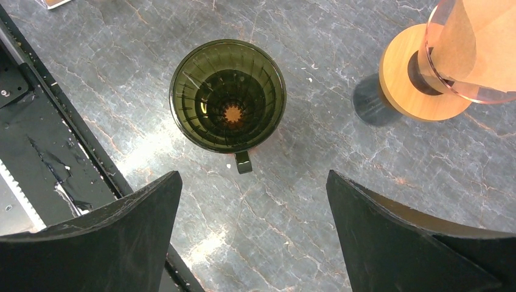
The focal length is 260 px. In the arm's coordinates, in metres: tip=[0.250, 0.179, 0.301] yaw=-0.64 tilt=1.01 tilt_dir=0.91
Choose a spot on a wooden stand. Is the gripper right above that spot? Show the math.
Wooden stand: at (427, 107)
Where the gripper would land: (249, 178)
Error right in the picture ≈ 0.210 m
Error up in the picture ≈ 0.081 m
Picture right, in the arm's axes = (cos(yaw), sin(yaw)) = (cos(-0.64), sin(-0.64)) = (0.802, -0.597)
Picture up, in the arm's axes = (-sin(yaw), cos(yaw)) = (0.597, 0.802)
Move = error right × picture right + error up × picture up = 0.210 × (0.802, -0.597) + 0.081 × (0.597, 0.802) = (0.217, -0.060) m
New position = tip + move = (0.250, 0.179) + (0.217, -0.060) = (0.467, 0.119) m
Distance to move = √(0.217² + (-0.060)²) = 0.225 m
Lined up (within 0.02 m)? 0.225 ≥ 0.02, so no
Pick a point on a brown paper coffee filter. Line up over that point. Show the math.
Brown paper coffee filter: at (473, 56)
Where the gripper would land: (249, 178)
Error right in the picture ≈ 0.195 m
Error up in the picture ≈ 0.104 m
Picture right, in the arm's axes = (cos(yaw), sin(yaw)) = (cos(-0.64), sin(-0.64)) = (0.802, -0.597)
Picture up, in the arm's axes = (-sin(yaw), cos(yaw)) = (0.597, 0.802)
Move = error right × picture right + error up × picture up = 0.195 × (0.802, -0.597) + 0.104 × (0.597, 0.802) = (0.218, -0.033) m
New position = tip + move = (0.250, 0.179) + (0.218, -0.033) = (0.468, 0.146) m
Distance to move = √(0.218² + (-0.033)²) = 0.220 m
Lined up before moving (within 0.02 m)? 0.220 ≥ 0.02, so no
